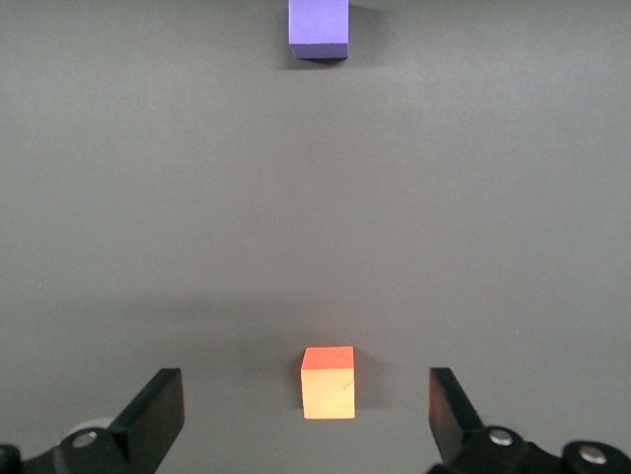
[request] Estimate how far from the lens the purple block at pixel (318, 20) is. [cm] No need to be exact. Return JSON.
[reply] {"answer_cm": 42}
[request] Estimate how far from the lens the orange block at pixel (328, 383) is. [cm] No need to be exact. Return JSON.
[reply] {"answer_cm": 49}
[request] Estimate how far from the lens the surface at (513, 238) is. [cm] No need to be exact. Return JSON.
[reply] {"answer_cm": 50}
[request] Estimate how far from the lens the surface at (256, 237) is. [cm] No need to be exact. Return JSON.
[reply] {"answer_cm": 52}
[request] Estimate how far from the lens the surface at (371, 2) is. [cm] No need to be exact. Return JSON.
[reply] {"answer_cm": 47}
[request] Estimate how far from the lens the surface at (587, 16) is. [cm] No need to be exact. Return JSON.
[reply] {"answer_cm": 46}
